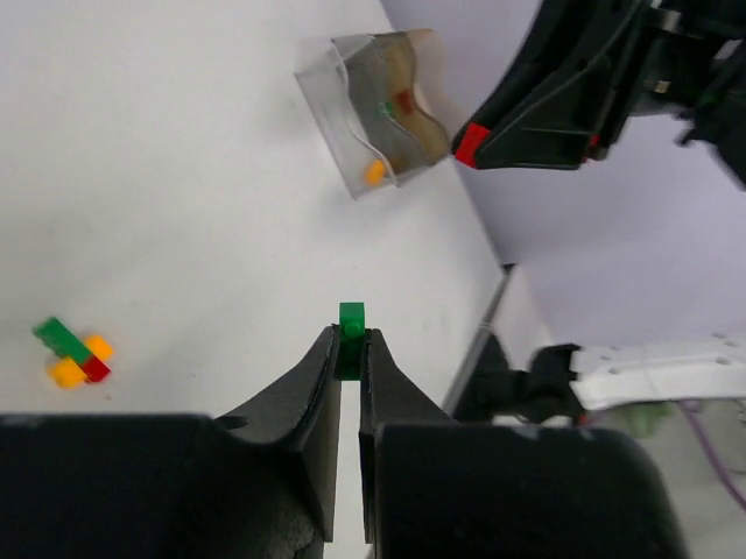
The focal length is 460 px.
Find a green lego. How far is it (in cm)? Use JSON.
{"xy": [55, 337], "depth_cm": 26.3}
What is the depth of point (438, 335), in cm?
60.6
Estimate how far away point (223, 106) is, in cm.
40.4
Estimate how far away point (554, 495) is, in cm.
3.1
